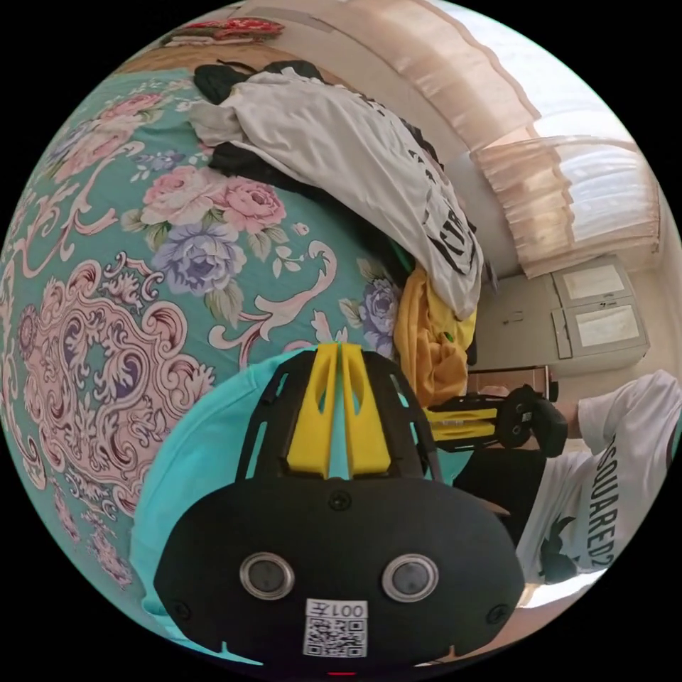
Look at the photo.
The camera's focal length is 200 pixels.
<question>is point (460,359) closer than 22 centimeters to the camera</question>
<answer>no</answer>
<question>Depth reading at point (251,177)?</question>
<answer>Looks like 16.9 centimeters.</answer>
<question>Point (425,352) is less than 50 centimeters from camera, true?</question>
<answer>yes</answer>
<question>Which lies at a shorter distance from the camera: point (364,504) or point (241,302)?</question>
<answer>Closer: point (364,504)</answer>
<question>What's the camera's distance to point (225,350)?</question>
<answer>15.8 centimeters or so.</answer>
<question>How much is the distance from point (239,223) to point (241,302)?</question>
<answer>About 8.7 centimeters.</answer>
